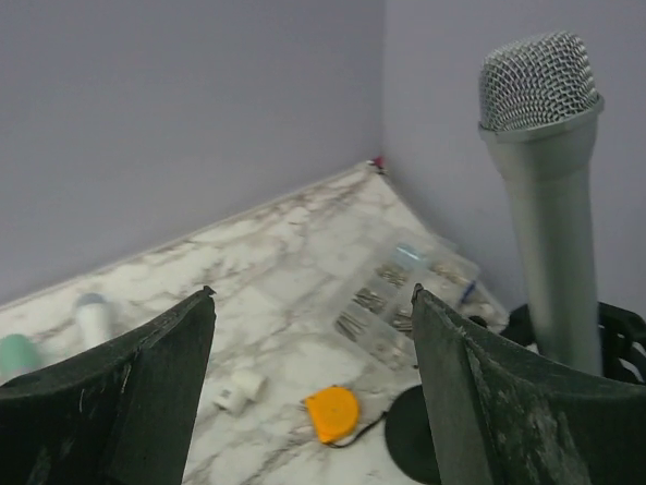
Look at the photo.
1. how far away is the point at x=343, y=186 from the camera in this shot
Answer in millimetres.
I'd estimate 761 mm.
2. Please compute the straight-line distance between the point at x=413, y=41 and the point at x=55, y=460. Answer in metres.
The distance is about 0.62 m.
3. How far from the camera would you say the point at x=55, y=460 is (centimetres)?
Roughly 6 cm from the viewpoint.
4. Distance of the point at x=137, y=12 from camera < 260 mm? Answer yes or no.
No.
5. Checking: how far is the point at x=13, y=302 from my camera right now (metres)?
Close to 0.66 m.
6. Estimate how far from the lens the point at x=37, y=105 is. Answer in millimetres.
Depth: 502 mm.
